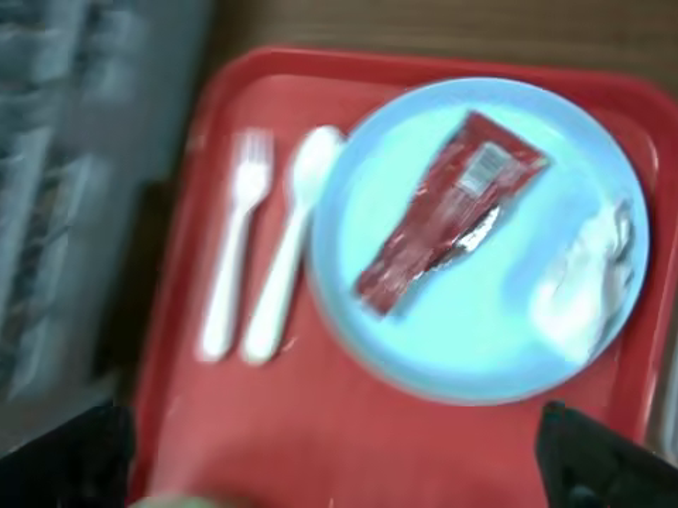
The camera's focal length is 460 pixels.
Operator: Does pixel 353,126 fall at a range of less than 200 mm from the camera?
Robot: no
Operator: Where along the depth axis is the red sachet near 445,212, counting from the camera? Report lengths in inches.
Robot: About 10.4 in from the camera.
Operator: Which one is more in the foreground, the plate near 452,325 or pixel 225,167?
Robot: The plate near 452,325 is nearer the lens.
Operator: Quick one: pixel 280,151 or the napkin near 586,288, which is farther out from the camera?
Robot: pixel 280,151
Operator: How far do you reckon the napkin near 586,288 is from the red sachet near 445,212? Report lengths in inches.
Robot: Around 3.3 in.
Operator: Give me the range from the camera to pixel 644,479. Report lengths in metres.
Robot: 0.064 m, roughly.
